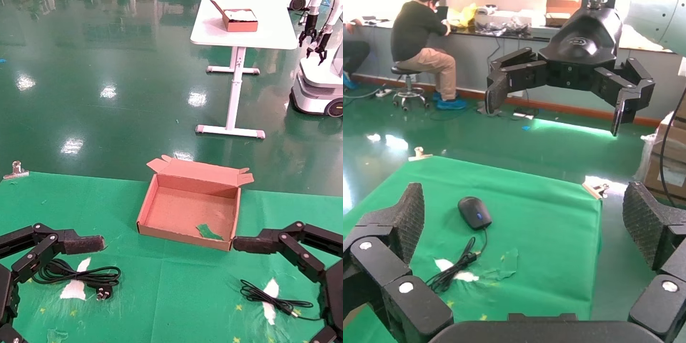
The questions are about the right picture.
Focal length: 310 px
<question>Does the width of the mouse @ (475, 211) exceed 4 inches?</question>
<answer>No.</answer>
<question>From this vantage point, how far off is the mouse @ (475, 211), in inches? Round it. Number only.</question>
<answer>28</answer>
